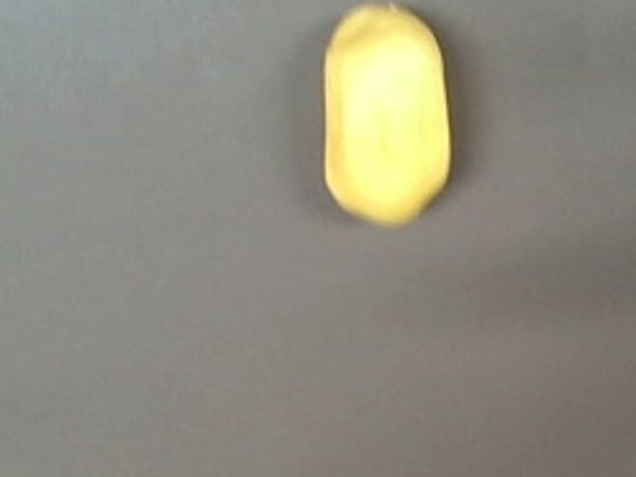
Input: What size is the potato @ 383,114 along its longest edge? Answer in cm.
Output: 9.2 centimeters
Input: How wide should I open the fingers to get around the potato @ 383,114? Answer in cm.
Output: 5.2 centimeters
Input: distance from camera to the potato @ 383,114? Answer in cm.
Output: 40.3 centimeters
